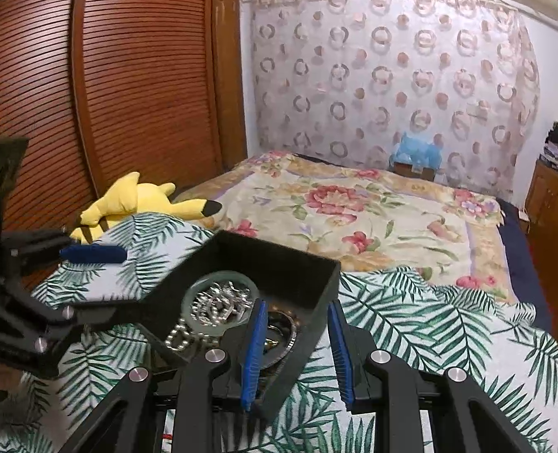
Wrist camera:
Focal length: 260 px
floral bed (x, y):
(361, 222)
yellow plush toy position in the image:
(132, 205)
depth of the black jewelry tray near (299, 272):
221 mm.
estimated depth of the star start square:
Star start square not visible.
